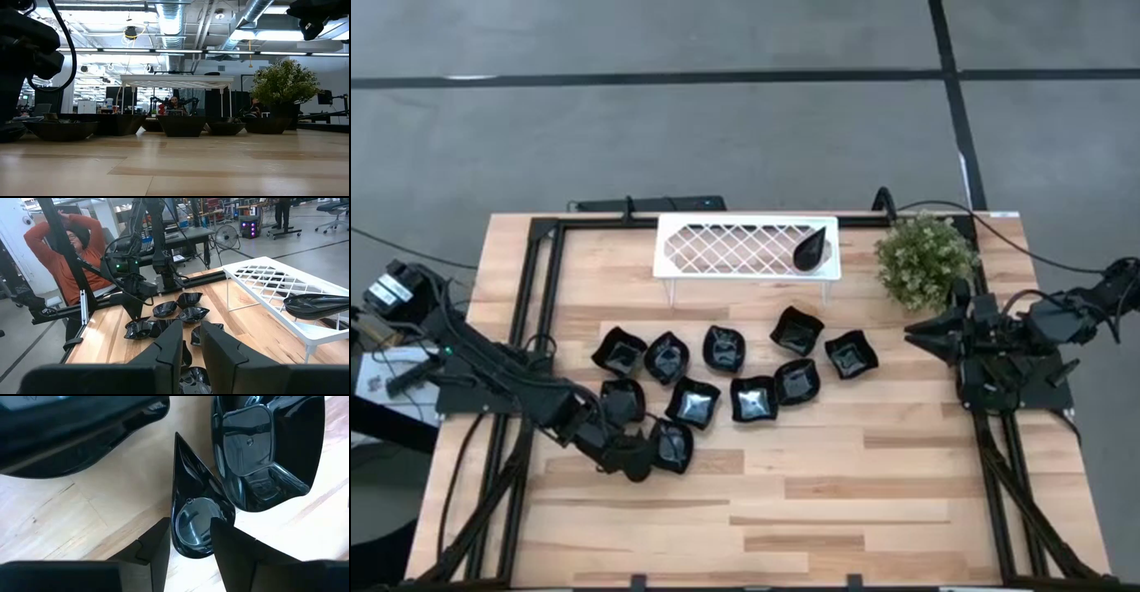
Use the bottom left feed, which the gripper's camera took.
in-hand camera vertical offset from the gripper's centerline to the teardrop plate at (192, 517) (centimetres): up by 0.6
camera depth of the teardrop plate at (192, 517) (centimetres): 10.8
